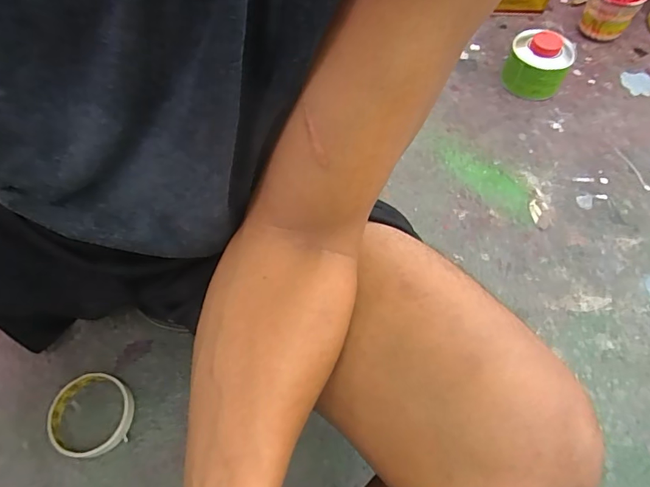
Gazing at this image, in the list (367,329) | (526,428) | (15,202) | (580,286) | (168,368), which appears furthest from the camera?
(580,286)

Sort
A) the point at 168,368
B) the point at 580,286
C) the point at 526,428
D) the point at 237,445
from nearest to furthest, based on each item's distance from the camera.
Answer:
the point at 526,428 → the point at 237,445 → the point at 168,368 → the point at 580,286

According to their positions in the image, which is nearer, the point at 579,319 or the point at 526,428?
the point at 526,428

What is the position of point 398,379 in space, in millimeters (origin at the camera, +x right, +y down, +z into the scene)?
(44, 80, 255)

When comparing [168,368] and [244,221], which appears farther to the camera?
[168,368]

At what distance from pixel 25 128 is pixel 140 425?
0.332 m

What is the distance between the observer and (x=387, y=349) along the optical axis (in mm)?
266

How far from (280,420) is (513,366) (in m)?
0.136

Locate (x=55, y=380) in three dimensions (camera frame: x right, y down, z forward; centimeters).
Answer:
(-30.3, 15.5, 49.4)

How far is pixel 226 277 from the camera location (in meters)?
0.289

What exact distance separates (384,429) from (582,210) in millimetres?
507

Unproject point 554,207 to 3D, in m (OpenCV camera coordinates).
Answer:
(0.324, -0.050, 0.609)

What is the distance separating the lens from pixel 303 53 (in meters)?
0.204

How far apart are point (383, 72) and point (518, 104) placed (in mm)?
627

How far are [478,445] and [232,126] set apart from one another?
210mm

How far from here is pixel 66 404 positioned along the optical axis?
47.7 cm

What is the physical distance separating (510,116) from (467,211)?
21.9 cm

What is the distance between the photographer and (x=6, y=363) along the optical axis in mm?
507

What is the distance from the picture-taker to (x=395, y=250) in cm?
32.1

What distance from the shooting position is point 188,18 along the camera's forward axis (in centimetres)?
21.0

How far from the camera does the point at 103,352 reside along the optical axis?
51.2 centimetres

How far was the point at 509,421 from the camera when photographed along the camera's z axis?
0.715 ft

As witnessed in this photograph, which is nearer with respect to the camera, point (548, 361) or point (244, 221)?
point (548, 361)
